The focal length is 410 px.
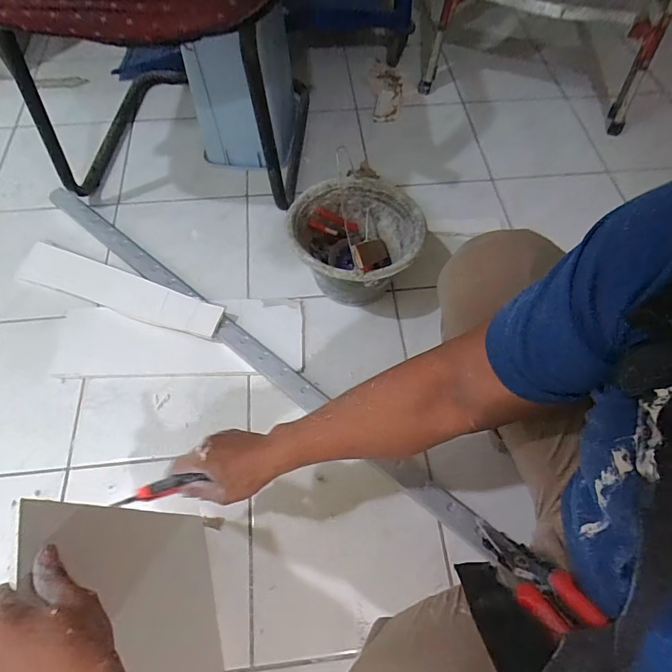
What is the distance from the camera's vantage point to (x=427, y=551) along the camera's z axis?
0.63 meters

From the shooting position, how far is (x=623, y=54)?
3.557ft

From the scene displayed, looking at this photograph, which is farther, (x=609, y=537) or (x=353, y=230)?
(x=353, y=230)

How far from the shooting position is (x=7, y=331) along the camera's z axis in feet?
2.60

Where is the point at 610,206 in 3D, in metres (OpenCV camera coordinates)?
(0.689, -0.326, 1.042)

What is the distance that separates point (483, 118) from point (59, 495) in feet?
4.17

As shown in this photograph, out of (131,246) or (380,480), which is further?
(131,246)

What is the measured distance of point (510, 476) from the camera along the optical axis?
718mm

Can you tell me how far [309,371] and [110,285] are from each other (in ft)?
1.42

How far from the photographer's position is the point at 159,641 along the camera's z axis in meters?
0.55

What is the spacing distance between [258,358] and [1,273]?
57.2cm

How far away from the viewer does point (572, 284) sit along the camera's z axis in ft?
0.92

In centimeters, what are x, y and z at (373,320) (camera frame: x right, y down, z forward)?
(7.6, -3.1, 83.3)

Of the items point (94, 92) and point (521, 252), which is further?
point (94, 92)

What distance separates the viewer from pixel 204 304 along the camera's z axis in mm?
792

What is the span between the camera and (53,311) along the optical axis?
0.81 metres

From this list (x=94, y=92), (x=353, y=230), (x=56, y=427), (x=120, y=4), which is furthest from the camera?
(x=94, y=92)

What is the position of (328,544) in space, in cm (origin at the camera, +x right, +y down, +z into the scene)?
(-1.2, 32.4, 64.5)

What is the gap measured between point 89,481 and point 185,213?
0.57 m

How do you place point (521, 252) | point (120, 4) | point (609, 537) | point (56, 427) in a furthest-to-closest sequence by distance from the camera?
1. point (56, 427)
2. point (120, 4)
3. point (521, 252)
4. point (609, 537)

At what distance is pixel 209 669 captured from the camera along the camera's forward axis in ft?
1.85

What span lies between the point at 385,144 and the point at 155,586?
1128 mm

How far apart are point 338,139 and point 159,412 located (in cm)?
84.7
